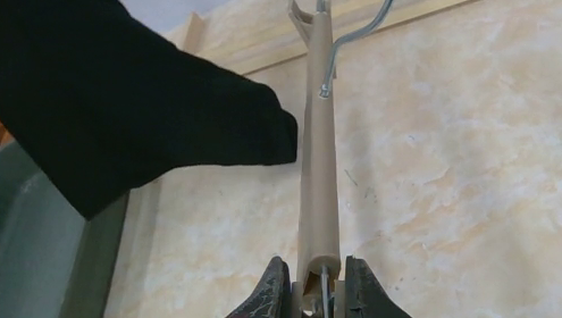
camera-to-pixel (x=219, y=302) minus camera-to-pixel (x=477, y=286)? (Unit: cm) Just the number.
Answer:
12.0
Could you estimate how far pixel (x=338, y=92) is from the camera? (Unit: cm) Just the number.
Answer:
52.1
What's the camera's distance to pixel (x=100, y=107)? (Unit: cm) Just the number.
Answer:
36.4
Distance from camera: which is greater, pixel (x=343, y=193) or pixel (x=502, y=298)?
Answer:
pixel (x=343, y=193)
Measure pixel (x=219, y=302) to pixel (x=338, y=92), straight line. (Unit: cm) Just the number.
Answer:
24.4
Pixel (x=535, y=167) — depth? (Unit: cm) Just the number.
Answer:
35.9
Straight-line distance, pixel (x=100, y=107) to pixel (x=535, y=167)? (Unit: cm) Just the number.
Answer:
32.4
